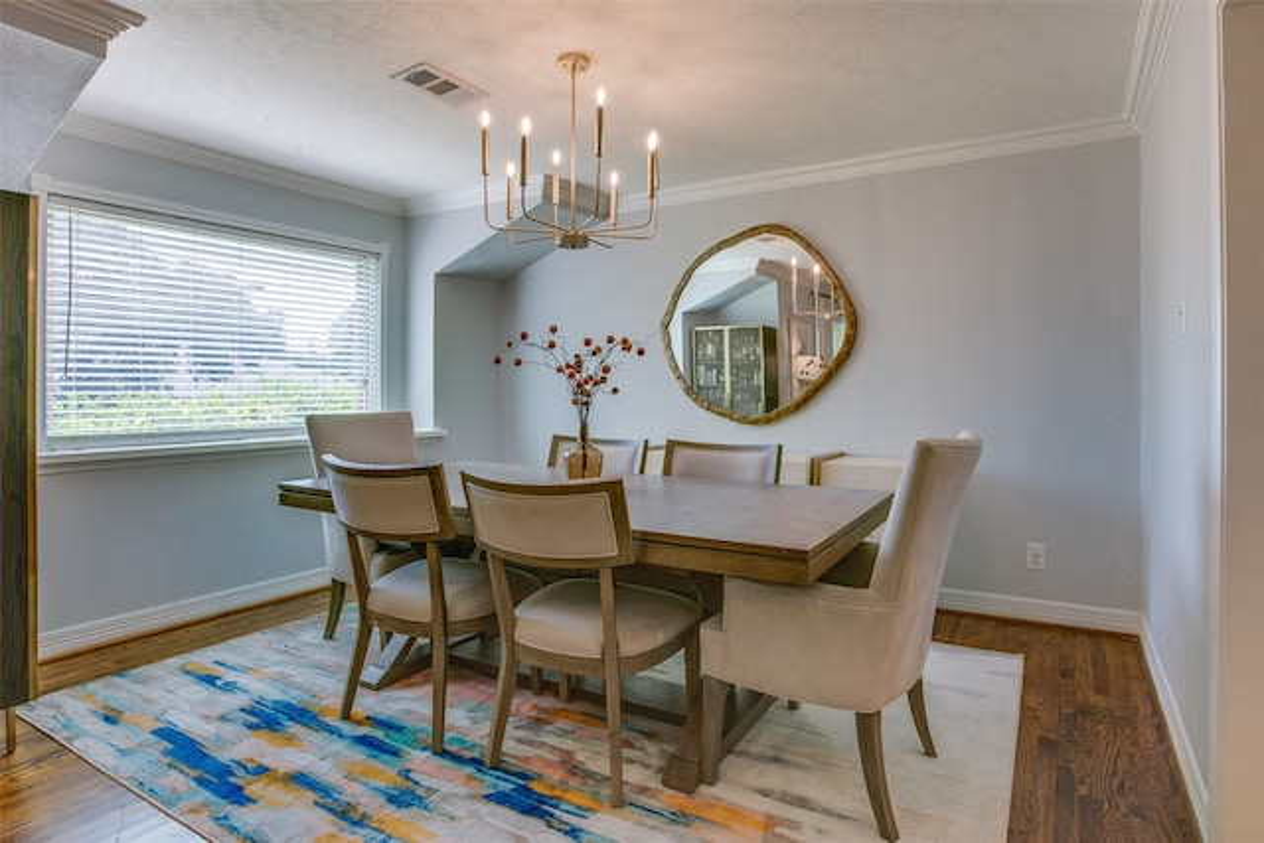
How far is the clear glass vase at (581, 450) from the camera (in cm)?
269.3
